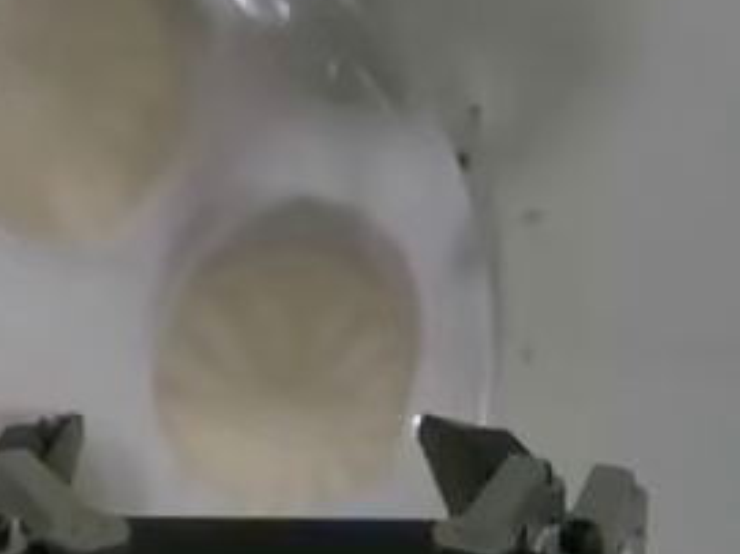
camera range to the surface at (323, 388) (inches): 11.1
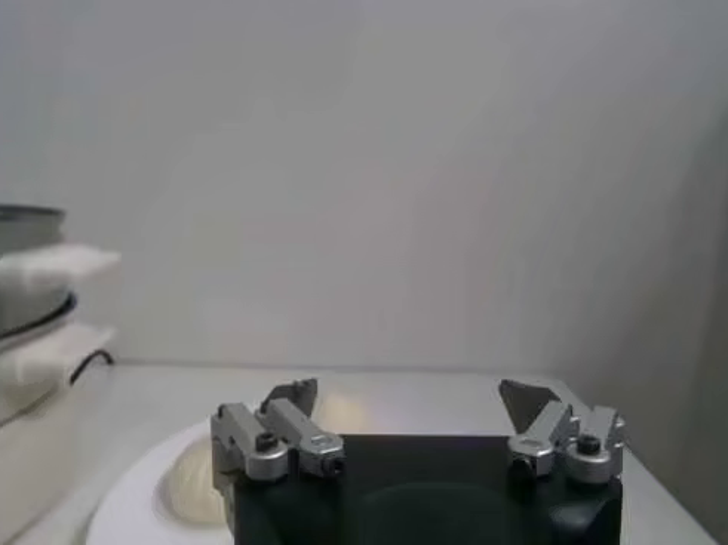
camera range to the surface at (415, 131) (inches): 23.9
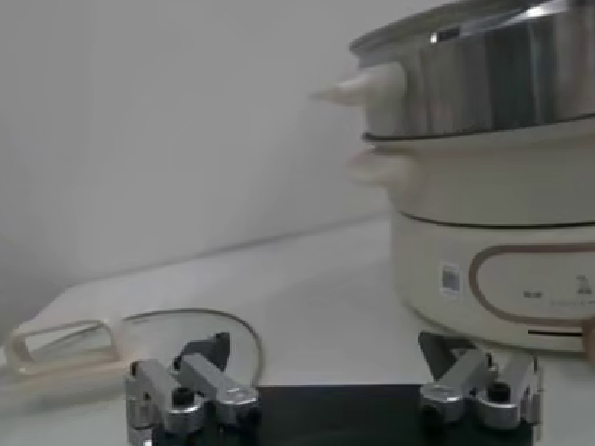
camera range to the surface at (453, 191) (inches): 11.7
